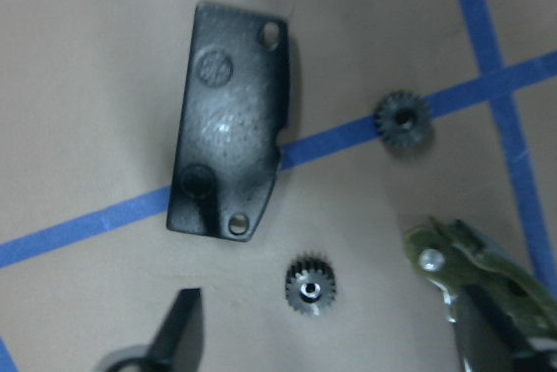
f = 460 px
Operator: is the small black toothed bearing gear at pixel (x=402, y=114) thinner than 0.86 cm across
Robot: No
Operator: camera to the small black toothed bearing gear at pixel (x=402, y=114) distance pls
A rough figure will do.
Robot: 18 cm
